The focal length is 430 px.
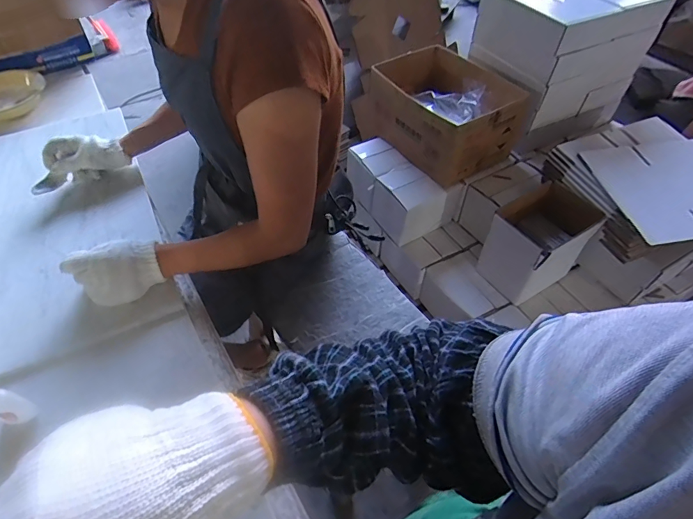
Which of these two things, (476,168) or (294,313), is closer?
(294,313)

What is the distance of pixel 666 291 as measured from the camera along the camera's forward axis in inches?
50.66

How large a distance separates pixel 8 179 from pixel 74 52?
1.480 ft

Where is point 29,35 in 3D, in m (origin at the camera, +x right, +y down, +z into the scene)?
(-0.743, -0.527, 0.963)

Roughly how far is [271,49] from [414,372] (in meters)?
0.34

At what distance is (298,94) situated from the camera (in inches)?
18.08

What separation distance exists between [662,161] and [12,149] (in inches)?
60.81

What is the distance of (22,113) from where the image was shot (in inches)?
35.86

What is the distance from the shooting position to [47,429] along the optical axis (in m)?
0.51

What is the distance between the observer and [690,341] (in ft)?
0.56

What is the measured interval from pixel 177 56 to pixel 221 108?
85mm

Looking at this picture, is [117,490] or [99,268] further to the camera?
[99,268]

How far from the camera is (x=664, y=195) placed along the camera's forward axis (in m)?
1.08

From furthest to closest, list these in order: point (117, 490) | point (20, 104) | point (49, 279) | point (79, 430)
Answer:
point (20, 104), point (49, 279), point (79, 430), point (117, 490)

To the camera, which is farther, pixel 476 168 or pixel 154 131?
pixel 476 168

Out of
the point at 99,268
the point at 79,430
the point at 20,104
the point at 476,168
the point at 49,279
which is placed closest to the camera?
the point at 79,430

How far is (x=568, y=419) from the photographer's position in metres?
0.20

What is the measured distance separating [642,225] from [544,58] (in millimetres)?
504

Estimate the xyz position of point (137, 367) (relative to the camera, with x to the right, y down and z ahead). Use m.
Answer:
(-0.289, 0.149, 0.575)

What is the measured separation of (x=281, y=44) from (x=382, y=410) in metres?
0.36

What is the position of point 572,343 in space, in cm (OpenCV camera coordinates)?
(11.2, 4.2, 21.9)

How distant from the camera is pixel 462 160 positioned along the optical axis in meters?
1.25

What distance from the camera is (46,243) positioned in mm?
689
